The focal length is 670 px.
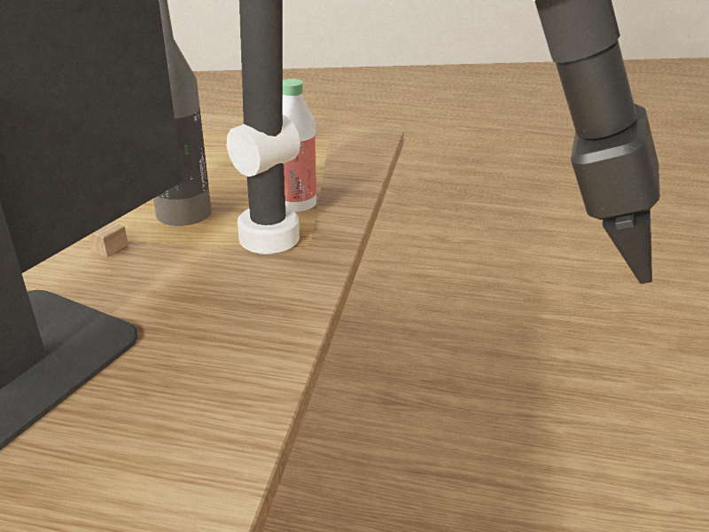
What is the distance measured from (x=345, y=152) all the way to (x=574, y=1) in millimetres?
725

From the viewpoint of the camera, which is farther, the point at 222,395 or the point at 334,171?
the point at 334,171

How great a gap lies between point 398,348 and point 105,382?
125.2 cm

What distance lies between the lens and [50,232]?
66.1 cm

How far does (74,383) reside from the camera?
2.078 ft

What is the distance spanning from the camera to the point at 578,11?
0.428 m

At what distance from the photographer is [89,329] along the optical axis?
702 mm

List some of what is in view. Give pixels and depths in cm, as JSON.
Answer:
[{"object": "block", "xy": [108, 239], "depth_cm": 83.1}]

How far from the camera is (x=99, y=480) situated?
1.808 feet

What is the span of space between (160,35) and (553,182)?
227.3 centimetres

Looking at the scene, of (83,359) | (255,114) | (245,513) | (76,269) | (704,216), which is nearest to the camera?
(245,513)

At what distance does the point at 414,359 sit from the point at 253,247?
1.036m

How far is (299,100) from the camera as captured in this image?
0.885 meters

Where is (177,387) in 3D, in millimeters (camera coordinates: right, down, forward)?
(-169, 117, 644)

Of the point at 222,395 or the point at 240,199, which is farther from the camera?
the point at 240,199

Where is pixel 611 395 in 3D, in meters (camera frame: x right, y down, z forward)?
(0.646, 0.327, 1.696)

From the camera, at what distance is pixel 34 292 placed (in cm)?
75.7

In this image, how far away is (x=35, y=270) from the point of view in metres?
0.812
